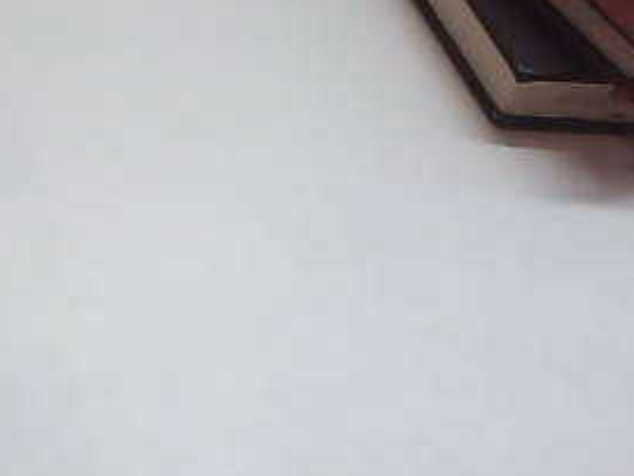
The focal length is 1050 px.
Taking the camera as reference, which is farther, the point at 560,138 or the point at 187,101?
the point at 560,138

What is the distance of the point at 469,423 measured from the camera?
0.917ft

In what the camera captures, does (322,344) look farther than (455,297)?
No

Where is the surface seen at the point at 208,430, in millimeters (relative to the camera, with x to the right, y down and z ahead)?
(-26, 46, 249)

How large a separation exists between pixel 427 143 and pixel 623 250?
0.232 feet

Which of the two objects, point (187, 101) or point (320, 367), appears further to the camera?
point (187, 101)

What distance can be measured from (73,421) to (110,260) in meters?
0.054

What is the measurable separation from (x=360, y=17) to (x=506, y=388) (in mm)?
177

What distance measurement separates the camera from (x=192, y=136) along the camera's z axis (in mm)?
327

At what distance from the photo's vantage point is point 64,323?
0.843 feet

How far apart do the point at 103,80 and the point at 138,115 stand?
19 mm

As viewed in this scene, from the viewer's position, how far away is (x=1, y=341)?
246 mm

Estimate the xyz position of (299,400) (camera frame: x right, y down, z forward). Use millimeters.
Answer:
(-4, 40, 266)

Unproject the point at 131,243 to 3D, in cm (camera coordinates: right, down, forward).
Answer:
(-5.0, 0.2, 28.4)

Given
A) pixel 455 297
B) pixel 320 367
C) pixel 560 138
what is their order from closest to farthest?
pixel 320 367 < pixel 455 297 < pixel 560 138

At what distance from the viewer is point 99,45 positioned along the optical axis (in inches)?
13.57

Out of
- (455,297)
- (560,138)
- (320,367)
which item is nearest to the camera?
(320,367)

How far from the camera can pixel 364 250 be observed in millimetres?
315

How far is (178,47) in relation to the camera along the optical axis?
0.360 meters

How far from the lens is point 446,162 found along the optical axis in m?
0.361

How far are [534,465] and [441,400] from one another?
2.7 centimetres

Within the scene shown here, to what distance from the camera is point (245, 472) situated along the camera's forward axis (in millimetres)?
244

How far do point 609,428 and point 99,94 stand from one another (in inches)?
6.94
